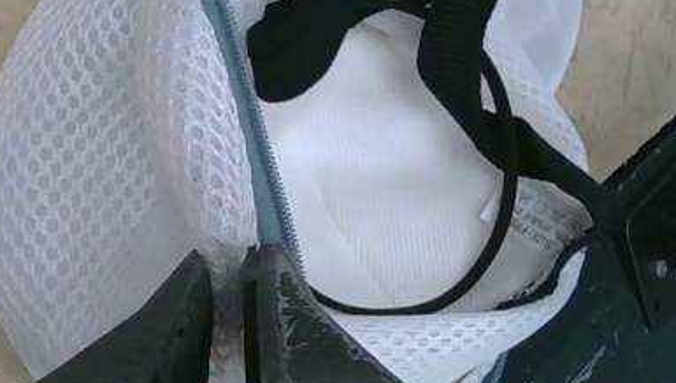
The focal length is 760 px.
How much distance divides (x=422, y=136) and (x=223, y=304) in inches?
4.76

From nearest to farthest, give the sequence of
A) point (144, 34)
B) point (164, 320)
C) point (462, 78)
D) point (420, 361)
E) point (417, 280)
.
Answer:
1. point (164, 320)
2. point (144, 34)
3. point (420, 361)
4. point (462, 78)
5. point (417, 280)

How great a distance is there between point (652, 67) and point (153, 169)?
0.37m

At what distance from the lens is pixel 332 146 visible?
9.53 inches

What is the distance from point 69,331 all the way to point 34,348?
1.4cm

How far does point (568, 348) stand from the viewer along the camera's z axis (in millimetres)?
378

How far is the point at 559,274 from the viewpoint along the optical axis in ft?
0.76

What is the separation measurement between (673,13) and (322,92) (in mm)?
317

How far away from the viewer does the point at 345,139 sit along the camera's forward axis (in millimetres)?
243

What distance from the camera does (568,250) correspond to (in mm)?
237

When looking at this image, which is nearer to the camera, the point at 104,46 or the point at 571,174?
the point at 104,46

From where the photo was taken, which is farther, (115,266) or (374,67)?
(374,67)

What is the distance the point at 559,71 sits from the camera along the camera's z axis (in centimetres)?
35.2

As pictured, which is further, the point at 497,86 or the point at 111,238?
the point at 497,86

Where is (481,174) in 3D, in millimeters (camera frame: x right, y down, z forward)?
(45, -6, 244)

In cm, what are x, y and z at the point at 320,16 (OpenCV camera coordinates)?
(-0.5, -4.4, 18.8)

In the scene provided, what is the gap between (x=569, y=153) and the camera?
9.36 inches

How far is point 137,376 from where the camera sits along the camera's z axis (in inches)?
3.40

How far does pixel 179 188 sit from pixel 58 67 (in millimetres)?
51

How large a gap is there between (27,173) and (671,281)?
0.38 meters

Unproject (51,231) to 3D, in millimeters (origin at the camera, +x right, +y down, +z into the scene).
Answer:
(-66, 9, 170)

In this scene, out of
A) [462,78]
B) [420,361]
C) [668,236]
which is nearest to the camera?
[420,361]

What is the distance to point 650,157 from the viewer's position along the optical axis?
1.451ft
